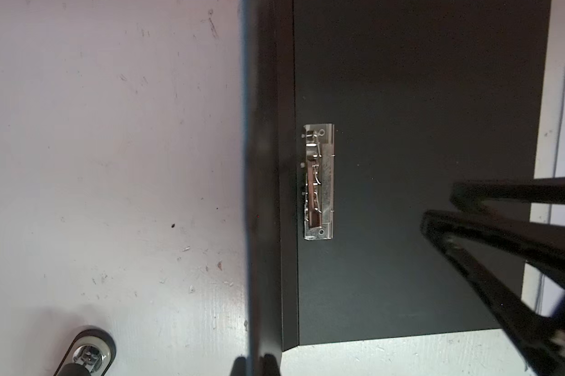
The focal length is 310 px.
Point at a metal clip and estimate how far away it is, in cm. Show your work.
Position in the image: (318, 135)
Edges: (317, 239), (318, 124)
Size in the image = √((318 − 317)² + (239 − 124)²) = 115 px
Physical size ≈ 10.0 cm
Depth = focal length × physical size / size in the image = 310 × 10.0 / 115 = 27.0 cm
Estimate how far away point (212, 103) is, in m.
0.269
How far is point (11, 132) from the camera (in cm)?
26.2
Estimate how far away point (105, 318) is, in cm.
29.3
